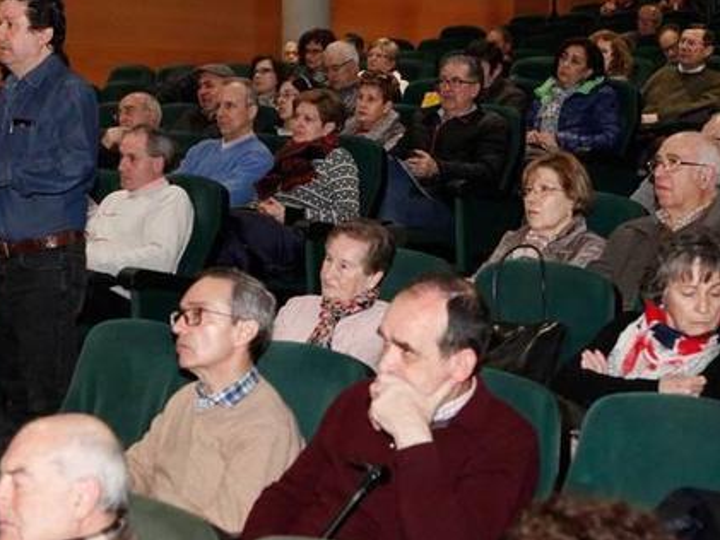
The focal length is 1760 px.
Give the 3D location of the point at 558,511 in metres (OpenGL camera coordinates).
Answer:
(0.22, -0.27, -1.95)

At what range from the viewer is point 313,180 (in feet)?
20.1

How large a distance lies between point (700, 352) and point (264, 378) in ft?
3.14

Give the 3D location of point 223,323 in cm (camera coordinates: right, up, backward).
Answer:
(-27, -11, -345)

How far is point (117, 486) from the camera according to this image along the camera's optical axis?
2.51 meters

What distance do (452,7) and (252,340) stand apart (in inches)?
517

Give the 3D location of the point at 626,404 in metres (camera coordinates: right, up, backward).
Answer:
(0.47, -0.24, -3.10)

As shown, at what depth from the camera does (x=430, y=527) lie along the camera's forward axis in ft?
9.26

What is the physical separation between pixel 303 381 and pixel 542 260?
3.43ft

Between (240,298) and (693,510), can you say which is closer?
(693,510)

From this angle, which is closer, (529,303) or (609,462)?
(609,462)

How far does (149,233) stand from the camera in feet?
18.1

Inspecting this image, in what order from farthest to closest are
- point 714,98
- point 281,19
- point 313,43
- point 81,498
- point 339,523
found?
point 281,19, point 313,43, point 714,98, point 339,523, point 81,498

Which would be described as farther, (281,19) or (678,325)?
(281,19)

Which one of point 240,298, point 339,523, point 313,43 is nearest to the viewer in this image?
point 339,523

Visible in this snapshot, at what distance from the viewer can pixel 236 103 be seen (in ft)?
21.3

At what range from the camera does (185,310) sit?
350cm

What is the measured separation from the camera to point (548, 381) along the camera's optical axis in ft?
13.1

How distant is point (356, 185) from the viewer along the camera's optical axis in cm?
616

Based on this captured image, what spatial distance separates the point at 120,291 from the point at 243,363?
197 cm

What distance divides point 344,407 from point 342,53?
5.20 meters

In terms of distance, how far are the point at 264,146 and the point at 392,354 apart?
352 cm

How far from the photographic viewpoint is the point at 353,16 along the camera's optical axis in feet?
50.7
